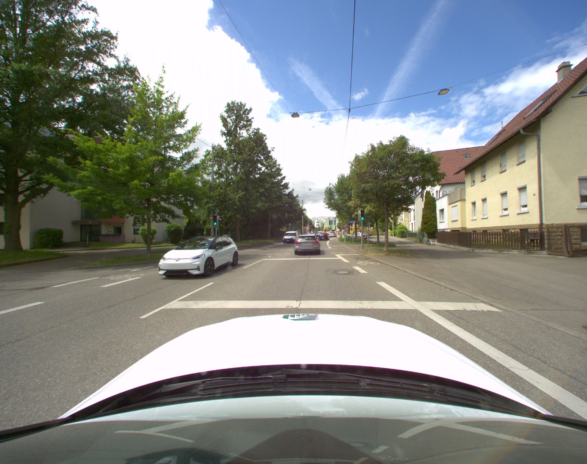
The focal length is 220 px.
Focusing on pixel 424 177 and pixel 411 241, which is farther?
pixel 411 241

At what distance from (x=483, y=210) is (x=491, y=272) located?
1454cm

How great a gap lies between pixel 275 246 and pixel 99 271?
17565 mm

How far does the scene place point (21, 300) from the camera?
567 centimetres

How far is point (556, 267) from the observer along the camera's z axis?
8631mm

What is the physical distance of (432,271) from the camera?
8.26 m

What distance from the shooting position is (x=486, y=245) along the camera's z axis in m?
14.2

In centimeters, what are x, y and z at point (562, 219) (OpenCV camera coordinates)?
(1459, -60, 1210)

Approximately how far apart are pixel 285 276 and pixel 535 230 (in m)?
15.0

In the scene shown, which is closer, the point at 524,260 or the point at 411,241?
the point at 524,260

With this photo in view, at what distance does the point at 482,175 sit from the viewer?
19.0 m

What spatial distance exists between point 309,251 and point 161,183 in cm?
1013

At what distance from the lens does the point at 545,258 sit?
1082 centimetres

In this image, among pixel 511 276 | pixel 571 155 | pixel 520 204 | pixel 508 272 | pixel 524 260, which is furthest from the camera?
pixel 520 204

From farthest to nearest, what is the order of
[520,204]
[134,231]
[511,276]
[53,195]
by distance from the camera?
[134,231] > [53,195] > [520,204] > [511,276]

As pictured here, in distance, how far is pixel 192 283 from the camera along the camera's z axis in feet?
23.5

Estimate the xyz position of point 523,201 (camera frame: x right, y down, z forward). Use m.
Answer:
(14.50, -1.88, 14.13)

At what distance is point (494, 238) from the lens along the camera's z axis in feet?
45.3

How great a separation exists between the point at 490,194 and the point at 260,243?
24159mm

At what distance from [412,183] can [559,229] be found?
27.8 ft

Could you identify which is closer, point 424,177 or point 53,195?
point 424,177

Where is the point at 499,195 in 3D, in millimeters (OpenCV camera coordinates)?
(15175, -2600, 16545)

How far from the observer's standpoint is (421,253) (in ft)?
47.9
